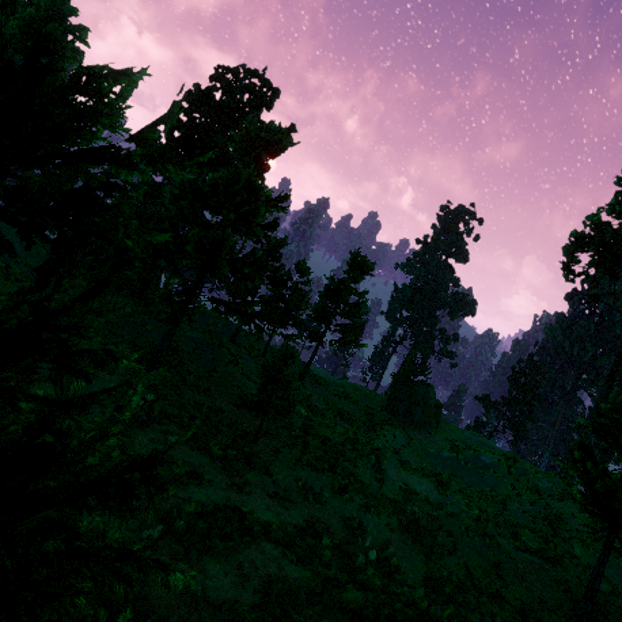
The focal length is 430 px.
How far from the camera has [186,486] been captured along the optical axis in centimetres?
1056

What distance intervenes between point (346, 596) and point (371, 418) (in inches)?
1021

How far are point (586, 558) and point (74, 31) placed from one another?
29116 mm

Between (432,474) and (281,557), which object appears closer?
(281,557)

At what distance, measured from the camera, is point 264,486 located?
13.0 metres

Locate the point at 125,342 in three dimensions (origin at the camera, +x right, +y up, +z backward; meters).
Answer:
(-7.98, -1.26, -19.54)

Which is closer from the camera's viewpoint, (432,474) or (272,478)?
(272,478)

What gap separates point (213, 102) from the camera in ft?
129

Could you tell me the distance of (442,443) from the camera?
116ft

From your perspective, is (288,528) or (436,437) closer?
(288,528)

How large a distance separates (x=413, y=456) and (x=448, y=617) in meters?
23.3

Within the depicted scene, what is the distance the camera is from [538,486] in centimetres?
3100

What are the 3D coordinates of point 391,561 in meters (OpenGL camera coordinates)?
(2.19, -6.54, -12.17)

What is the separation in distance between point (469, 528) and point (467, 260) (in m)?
63.2

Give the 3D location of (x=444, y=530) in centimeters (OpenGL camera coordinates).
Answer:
(463, -739, -1552)

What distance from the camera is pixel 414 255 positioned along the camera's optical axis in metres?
76.9

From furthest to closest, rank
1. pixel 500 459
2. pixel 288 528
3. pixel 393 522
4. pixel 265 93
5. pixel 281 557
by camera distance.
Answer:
1. pixel 265 93
2. pixel 500 459
3. pixel 393 522
4. pixel 288 528
5. pixel 281 557

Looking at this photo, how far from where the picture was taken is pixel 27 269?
18.1 m

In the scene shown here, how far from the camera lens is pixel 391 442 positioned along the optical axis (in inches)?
1241

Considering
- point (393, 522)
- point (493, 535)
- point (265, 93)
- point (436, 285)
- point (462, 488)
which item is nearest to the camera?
point (393, 522)

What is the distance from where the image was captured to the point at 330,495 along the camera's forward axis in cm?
1347

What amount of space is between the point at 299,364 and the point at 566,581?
82.6 ft

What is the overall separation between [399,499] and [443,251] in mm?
62600
